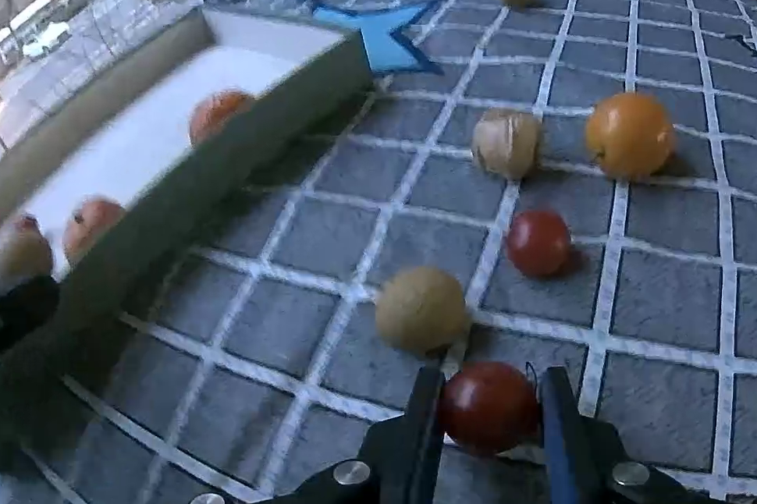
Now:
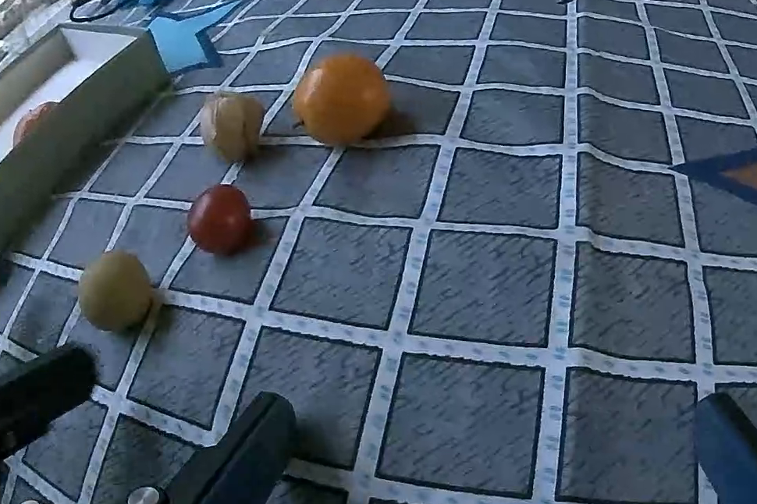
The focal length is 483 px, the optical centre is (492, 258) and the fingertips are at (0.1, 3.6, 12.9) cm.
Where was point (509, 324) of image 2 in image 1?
out of view
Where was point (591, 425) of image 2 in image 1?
out of view
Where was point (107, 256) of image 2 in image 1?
[417, 271]
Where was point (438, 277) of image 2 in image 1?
[749, 309]
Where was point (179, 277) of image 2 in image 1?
[489, 296]
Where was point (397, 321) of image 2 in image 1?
[725, 346]
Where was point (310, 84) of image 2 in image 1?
[610, 117]
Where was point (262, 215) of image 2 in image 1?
[568, 240]
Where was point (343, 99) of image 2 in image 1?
[645, 138]
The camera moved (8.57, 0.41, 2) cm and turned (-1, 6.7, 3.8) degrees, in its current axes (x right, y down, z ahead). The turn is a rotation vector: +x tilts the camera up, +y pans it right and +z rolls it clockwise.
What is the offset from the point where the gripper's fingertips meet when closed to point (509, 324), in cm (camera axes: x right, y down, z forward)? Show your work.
Same point in image 1: out of view, so can't triangulate
Depth ≈ 12.8 cm
Right of the camera = (x − centre x) × depth ÷ focal length = (509 − 492) × 12.8 ÷ 483 = 0.5 cm
Down from the camera = (y − centre y) × depth ÷ focal length = (324 − 258) × 12.8 ÷ 483 = 1.7 cm
From the fingertips = (right, down, depth) − fingertips = (0.5, 1.7, 12.8) − (0.1, 3.6, 12.9) = (0.4, -1.9, -0.1) cm
Between the fingers? no
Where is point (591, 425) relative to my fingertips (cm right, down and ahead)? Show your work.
Same point in image 1: out of view, so can't triangulate
Depth ≈ 11.1 cm
Right of the camera ≈ 2.4 cm
Down from the camera ≈ 4.1 cm
From the fingertips = (right, down, depth) − fingertips = (2.4, 4.1, 11.1) − (0.1, 3.6, 12.9) = (2.3, 0.5, -1.8) cm
Between the fingers? maybe
